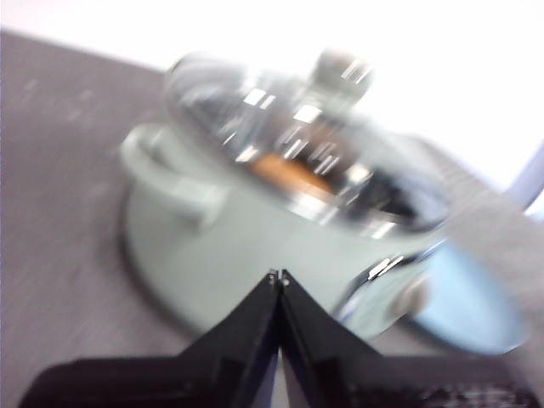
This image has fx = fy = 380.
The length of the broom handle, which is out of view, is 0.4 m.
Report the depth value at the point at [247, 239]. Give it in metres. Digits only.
0.225
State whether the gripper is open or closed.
The gripper looks closed, with its fingertips together.
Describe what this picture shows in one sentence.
A blurry, tilted view shows a pale grey-green pot with a side handle and a shiny clear lid on a dark grey surface, with a blue object beside it and dark gripper fingers at the bottom edge.
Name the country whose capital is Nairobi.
Nairobi is the capital of Kenya.
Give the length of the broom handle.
0.4 m
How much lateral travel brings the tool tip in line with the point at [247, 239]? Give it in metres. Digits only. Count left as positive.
+0.018
